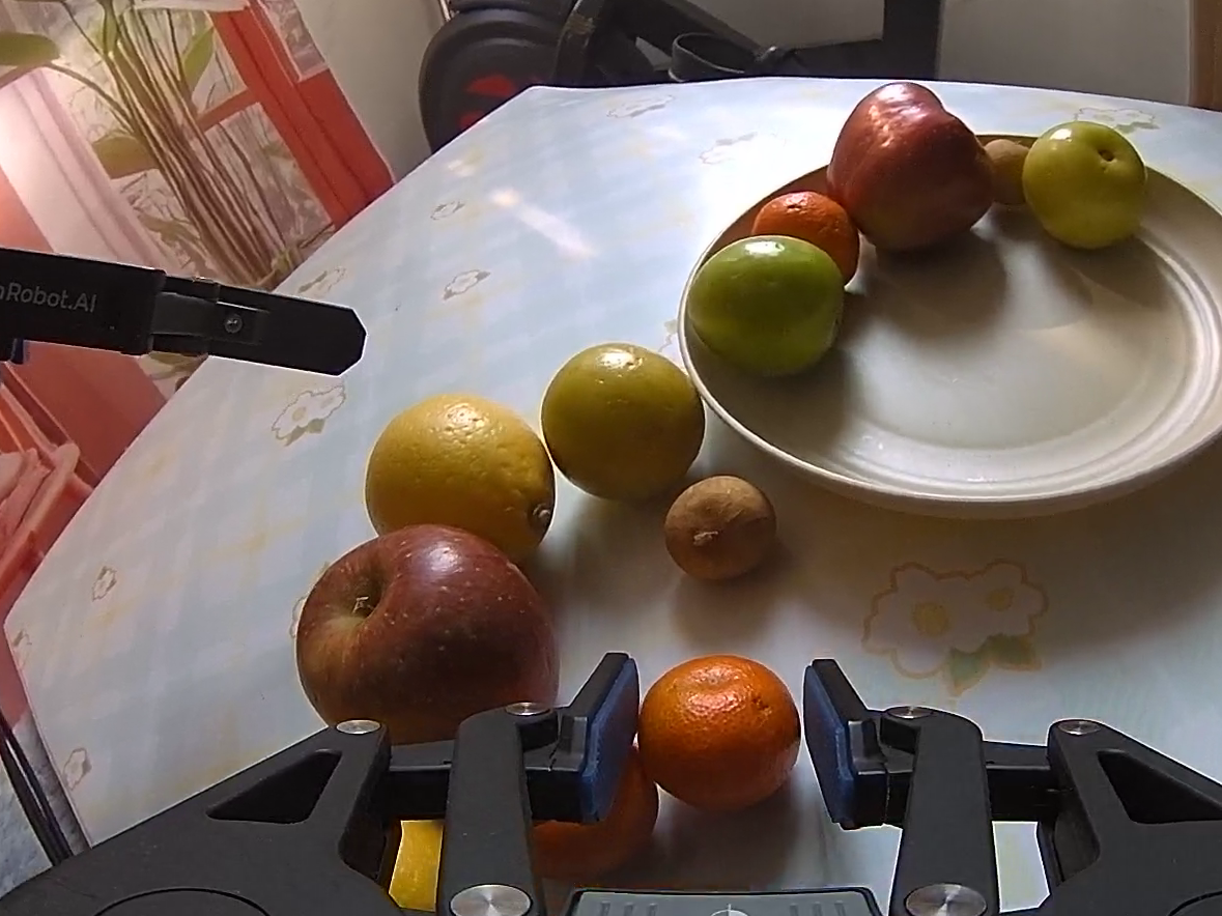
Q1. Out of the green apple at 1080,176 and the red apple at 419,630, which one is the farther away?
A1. The green apple

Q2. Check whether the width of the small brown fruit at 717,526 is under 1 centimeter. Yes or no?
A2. No

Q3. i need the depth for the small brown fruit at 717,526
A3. 19.7 centimeters

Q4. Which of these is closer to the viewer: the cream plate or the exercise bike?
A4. The cream plate

